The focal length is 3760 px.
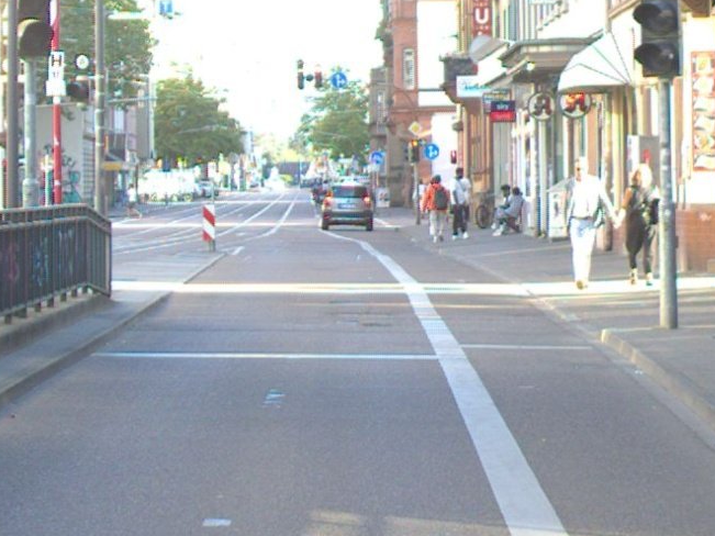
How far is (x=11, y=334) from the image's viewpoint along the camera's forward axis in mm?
28519

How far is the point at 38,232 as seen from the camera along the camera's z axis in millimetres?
30571

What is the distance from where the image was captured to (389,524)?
54.9 feet

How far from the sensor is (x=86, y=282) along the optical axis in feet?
115

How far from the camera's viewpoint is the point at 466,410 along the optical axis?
2387 centimetres

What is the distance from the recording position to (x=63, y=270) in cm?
3235

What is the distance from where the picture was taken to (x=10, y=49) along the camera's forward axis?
95.7 feet

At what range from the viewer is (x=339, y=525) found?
1663 centimetres
